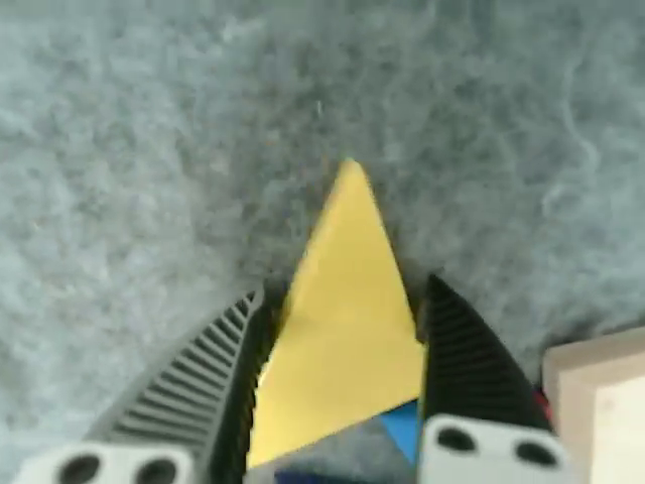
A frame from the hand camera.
**Question:** For this image, is the spot at pixel (x=541, y=192) less than 200 millimetres away from the camera? Return a boolean.
**Answer:** True

**Question:** For this image, is the spot at pixel (x=511, y=308) less than 63 millimetres away from the camera? Return a boolean.
**Answer:** False

**Question:** For this image, is the spot at pixel (x=153, y=387) less than 40 millimetres away from the camera? Return a boolean.
**Answer:** False

**Question:** For this image, is the spot at pixel (x=183, y=74) less than 72 millimetres away from the camera? Return a boolean.
**Answer:** False

**Question:** For this image, is the spot at pixel (x=255, y=358) less than 200 millimetres away from the camera? Return a boolean.
**Answer:** True

**Question:** For this image, is the spot at pixel (x=291, y=31) less than 200 millimetres away from the camera? Return a boolean.
**Answer:** True

